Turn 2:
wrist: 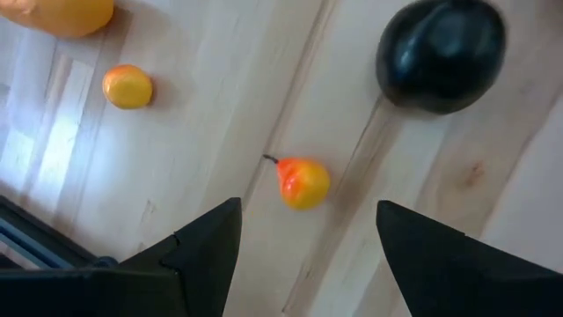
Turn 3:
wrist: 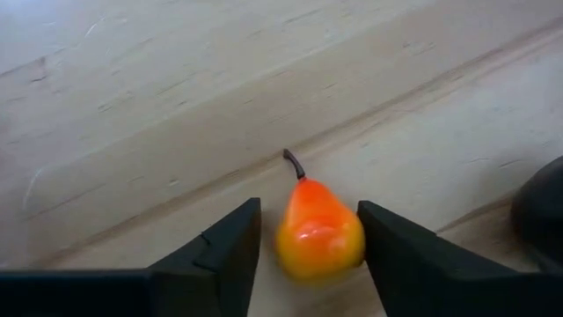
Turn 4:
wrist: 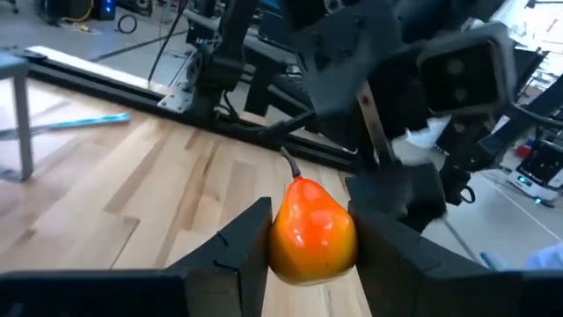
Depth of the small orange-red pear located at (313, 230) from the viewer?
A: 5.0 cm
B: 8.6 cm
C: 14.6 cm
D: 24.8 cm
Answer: B
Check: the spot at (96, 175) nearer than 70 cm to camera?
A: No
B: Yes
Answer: B
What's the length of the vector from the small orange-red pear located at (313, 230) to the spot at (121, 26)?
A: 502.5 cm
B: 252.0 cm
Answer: A
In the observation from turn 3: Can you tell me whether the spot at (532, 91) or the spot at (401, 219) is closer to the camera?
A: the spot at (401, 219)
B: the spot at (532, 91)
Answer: A
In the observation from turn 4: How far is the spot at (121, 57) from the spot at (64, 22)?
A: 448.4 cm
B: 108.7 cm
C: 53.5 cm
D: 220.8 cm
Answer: B
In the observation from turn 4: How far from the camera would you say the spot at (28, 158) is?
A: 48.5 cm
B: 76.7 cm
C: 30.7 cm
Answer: C
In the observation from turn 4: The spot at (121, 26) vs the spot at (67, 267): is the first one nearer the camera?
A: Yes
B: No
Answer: B
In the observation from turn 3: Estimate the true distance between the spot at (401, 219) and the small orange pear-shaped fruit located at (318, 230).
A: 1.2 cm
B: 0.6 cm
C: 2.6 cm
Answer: C
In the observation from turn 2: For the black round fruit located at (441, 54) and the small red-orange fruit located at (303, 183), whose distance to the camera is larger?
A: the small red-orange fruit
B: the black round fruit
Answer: A
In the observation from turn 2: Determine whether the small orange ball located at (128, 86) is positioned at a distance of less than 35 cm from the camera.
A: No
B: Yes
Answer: B
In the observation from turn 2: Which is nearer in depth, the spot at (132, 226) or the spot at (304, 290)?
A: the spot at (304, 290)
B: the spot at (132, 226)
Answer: A
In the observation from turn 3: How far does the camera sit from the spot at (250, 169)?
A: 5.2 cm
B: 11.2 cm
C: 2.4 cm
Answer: B
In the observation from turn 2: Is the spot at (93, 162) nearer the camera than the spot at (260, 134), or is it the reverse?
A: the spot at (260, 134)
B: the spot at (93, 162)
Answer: A
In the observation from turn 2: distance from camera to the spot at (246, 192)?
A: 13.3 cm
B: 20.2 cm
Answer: B
